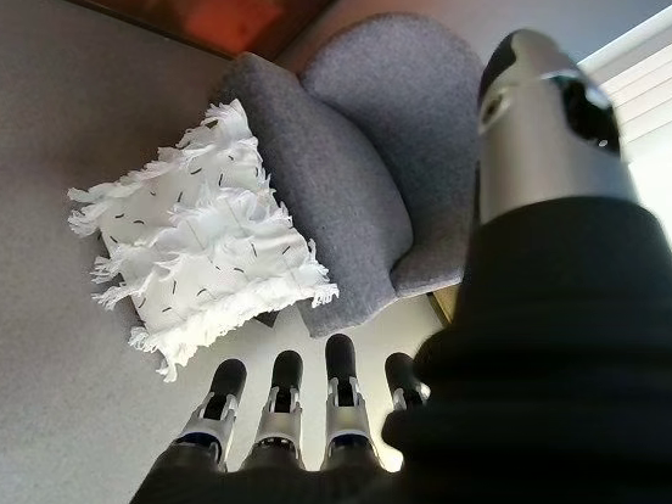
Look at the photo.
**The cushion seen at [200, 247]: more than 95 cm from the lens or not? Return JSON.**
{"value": false}

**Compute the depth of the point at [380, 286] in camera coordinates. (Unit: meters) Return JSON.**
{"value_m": 0.831}

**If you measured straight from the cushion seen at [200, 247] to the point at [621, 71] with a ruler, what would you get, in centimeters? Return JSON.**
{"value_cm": 192.9}

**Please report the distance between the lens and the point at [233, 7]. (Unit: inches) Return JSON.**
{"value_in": 51.4}

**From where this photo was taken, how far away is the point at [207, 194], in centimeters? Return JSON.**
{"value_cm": 65.8}

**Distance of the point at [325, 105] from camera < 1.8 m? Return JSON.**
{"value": true}

